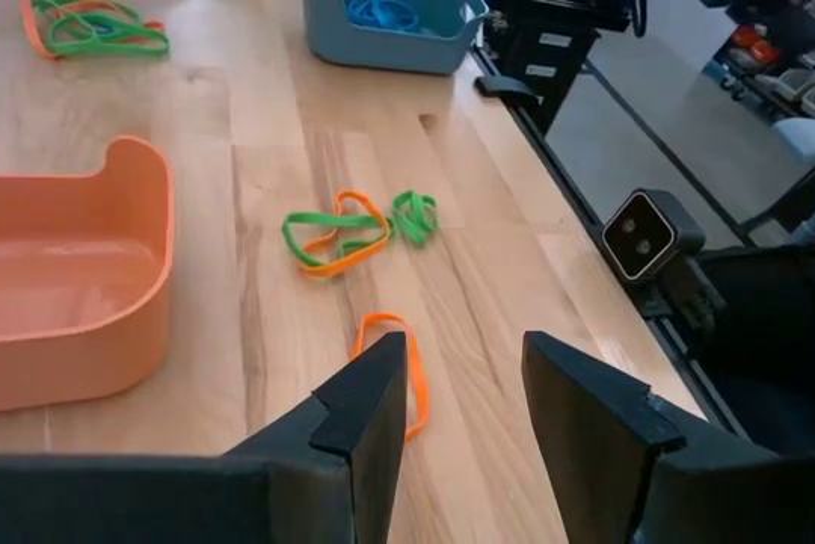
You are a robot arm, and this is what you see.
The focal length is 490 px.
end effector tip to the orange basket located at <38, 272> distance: 21.2 centimeters
